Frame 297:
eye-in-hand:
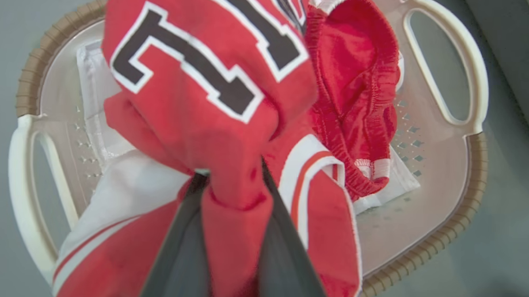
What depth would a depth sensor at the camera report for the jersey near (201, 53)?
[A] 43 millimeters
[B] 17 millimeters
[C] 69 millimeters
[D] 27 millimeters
C
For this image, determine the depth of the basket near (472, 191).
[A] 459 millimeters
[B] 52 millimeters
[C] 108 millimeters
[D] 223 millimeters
D
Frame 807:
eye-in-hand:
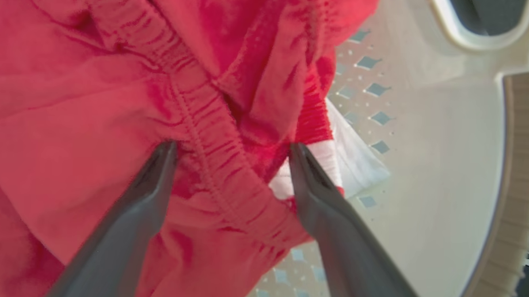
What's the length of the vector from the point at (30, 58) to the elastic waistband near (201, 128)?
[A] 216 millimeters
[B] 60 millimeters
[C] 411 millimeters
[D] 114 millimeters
B
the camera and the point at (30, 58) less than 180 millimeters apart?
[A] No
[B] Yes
B
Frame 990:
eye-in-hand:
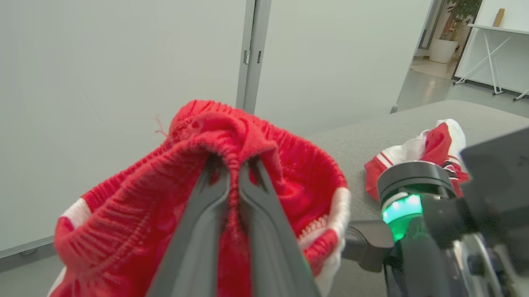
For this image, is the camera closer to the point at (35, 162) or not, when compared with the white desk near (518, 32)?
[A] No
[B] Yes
B
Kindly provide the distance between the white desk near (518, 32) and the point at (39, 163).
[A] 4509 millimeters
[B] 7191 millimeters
A
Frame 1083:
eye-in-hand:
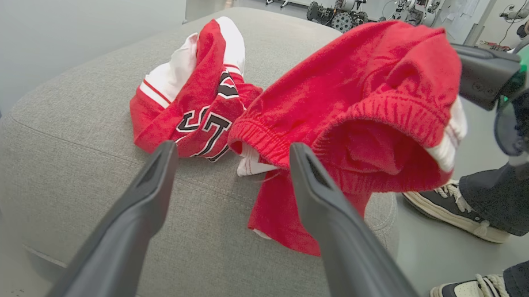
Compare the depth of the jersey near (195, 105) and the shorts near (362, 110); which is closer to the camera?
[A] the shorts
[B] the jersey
A
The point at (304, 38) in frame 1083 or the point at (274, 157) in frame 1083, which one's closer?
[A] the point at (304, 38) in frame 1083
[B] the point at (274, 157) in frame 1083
B
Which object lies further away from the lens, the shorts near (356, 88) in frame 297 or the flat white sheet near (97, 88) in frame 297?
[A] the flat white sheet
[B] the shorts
B
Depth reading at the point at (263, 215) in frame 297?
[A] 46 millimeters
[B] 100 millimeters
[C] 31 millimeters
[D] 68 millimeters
D
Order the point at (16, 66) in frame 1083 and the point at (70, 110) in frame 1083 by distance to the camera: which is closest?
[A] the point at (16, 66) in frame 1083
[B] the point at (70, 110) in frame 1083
B
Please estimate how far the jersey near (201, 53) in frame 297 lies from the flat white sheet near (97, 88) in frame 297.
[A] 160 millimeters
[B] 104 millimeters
A
